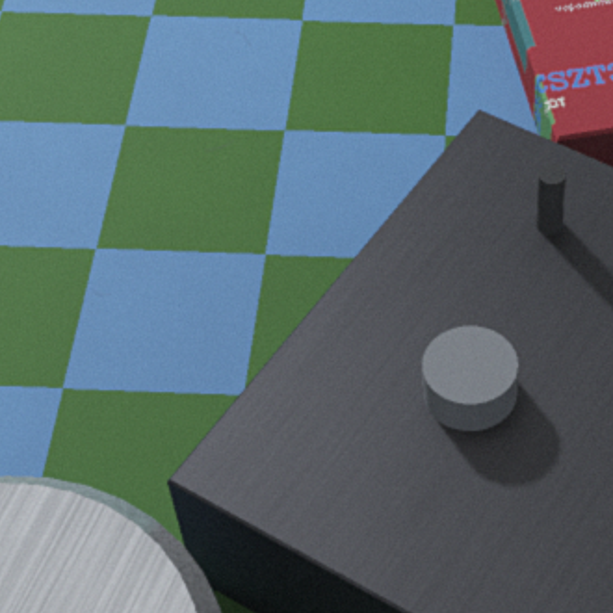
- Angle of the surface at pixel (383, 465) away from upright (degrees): 90
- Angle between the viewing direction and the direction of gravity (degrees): 38
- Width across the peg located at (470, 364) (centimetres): 1.7
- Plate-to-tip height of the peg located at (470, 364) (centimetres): 0.9
